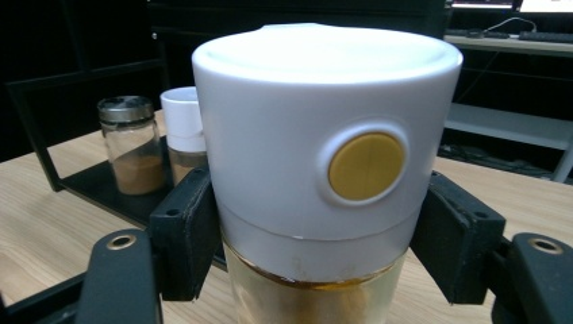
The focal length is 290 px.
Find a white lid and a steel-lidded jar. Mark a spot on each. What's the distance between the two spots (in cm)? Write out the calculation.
White lid: pixel (180, 101), depth ≈ 23.4 cm
Steel-lidded jar: pixel (127, 123), depth ≈ 29.3 cm
Gap across the image ≈ 7.5 cm
Depth gap = 29.3 - 23.4 = 5.9 cm
Straight-line distance = √(gap across the image² + depth gap²) = √(7.5² + 5.9²) = 9.5 cm
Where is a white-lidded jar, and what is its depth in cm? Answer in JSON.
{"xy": [325, 97], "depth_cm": 4.5}
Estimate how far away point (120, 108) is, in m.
0.290
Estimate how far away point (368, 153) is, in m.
0.051
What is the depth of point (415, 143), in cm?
5.4
